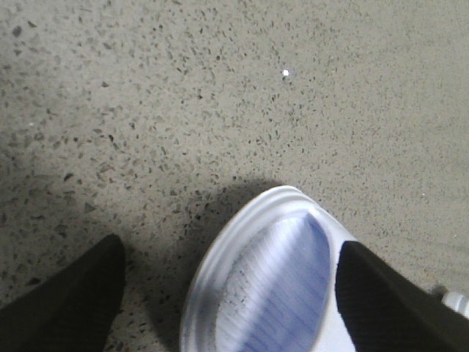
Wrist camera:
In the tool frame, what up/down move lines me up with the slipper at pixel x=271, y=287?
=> down by 0.040 m
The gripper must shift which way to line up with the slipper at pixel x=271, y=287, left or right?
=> right
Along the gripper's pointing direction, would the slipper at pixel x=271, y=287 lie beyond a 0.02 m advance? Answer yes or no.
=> yes
